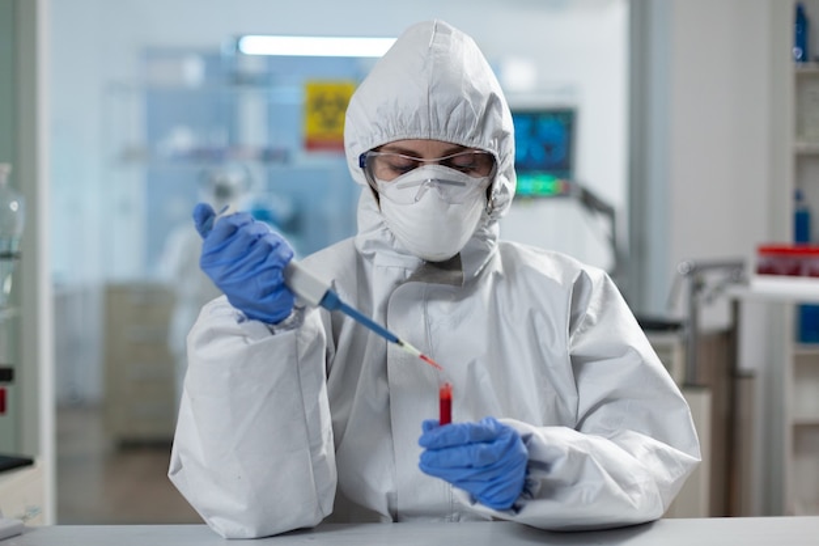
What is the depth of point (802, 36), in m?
3.715
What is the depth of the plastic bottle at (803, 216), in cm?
374.6
